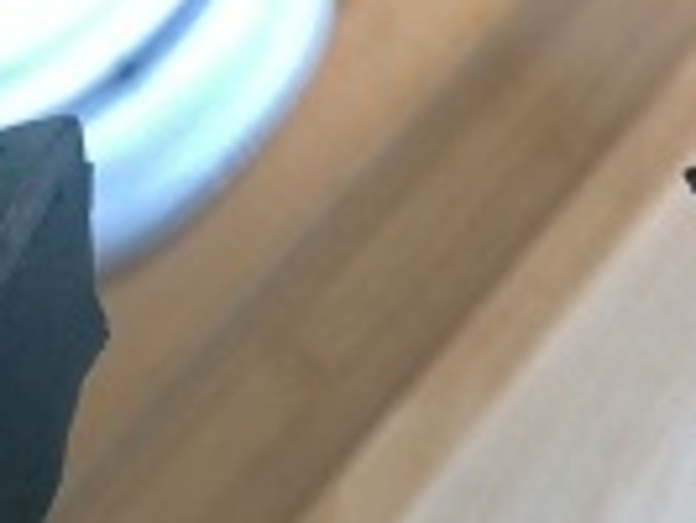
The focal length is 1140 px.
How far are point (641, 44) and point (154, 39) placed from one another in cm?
28.4

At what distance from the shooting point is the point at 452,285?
0.354 meters

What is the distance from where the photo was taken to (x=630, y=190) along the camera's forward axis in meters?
0.361

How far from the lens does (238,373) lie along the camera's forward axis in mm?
347

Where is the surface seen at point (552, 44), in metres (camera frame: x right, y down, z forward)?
(0.070, -0.075, 0.389)

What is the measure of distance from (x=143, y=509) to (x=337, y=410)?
2.48 inches

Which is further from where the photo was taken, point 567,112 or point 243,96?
point 567,112

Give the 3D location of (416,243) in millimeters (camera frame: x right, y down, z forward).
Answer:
(22, -6, 361)

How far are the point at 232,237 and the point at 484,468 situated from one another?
19.8cm

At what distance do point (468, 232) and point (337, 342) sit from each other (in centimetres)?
5.5

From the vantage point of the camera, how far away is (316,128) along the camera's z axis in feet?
0.526

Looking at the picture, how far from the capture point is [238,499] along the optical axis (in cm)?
33.0

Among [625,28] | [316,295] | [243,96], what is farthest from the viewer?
[625,28]

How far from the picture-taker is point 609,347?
0.345m

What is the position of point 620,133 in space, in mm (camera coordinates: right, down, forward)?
(89, -42, 371)

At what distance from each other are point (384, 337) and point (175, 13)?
221 mm

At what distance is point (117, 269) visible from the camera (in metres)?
0.149

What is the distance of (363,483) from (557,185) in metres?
0.115

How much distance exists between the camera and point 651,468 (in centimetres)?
32.9

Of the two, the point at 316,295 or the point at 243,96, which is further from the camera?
the point at 316,295

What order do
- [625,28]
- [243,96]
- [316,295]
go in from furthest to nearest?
[625,28] > [316,295] > [243,96]

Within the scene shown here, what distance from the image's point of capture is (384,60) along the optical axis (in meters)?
0.165
